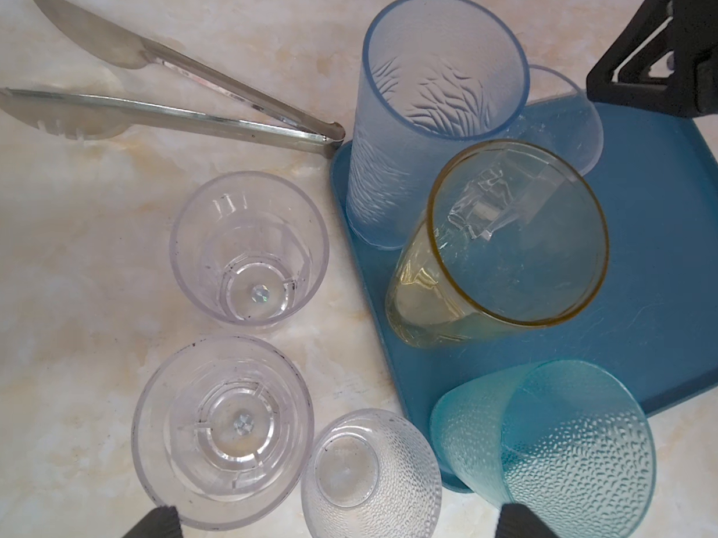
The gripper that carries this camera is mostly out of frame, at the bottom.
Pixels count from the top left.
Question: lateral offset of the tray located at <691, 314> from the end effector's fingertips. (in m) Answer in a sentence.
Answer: The sideways correction needed to align the end effector with the tray located at <691, 314> is 0.316 m right.

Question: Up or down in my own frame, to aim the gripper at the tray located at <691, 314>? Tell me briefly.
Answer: It's down.

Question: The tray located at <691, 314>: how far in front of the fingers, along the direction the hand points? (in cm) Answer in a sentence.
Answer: In the gripper's forward direction, the gap from the tips to the tray located at <691, 314> measures 24.3 cm.

